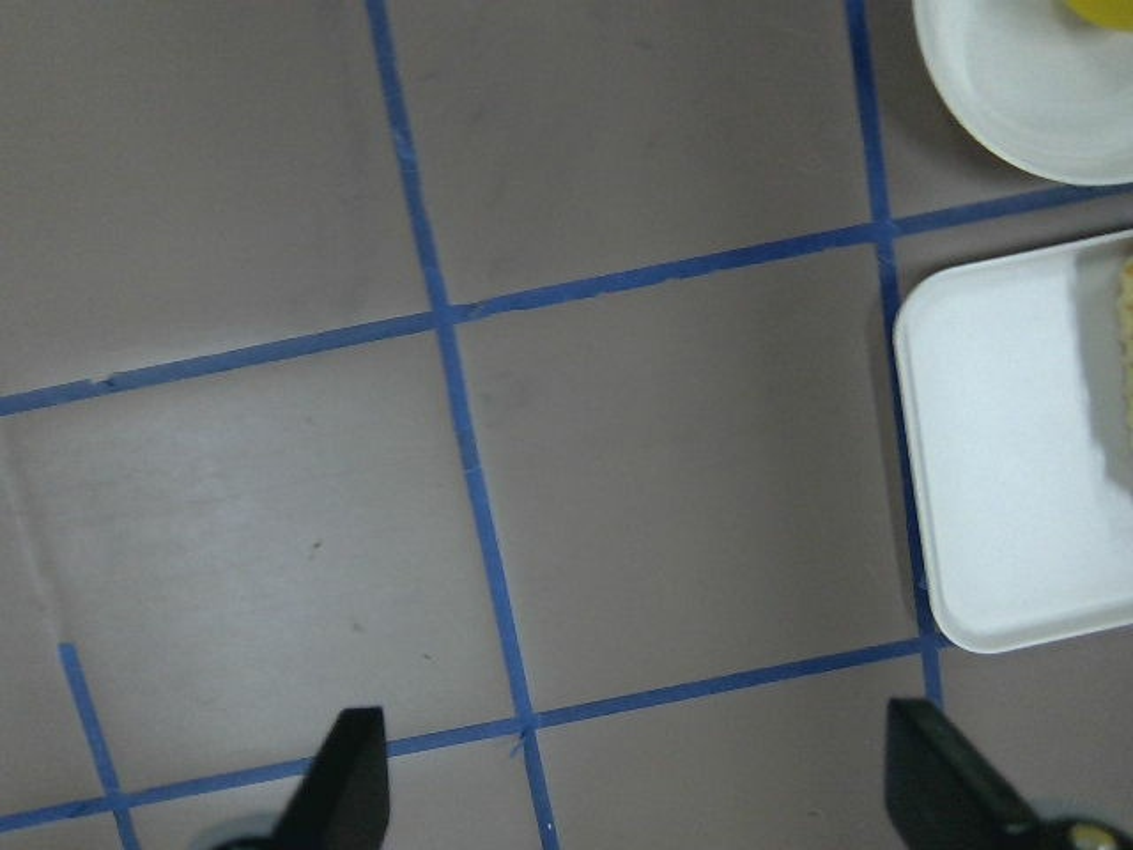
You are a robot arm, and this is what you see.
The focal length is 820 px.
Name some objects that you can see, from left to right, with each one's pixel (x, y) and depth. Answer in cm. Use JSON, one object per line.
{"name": "white rectangular tray", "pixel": [1009, 367], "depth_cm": 45.0}
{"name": "white round plate", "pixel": [1048, 91], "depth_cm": 42.1}

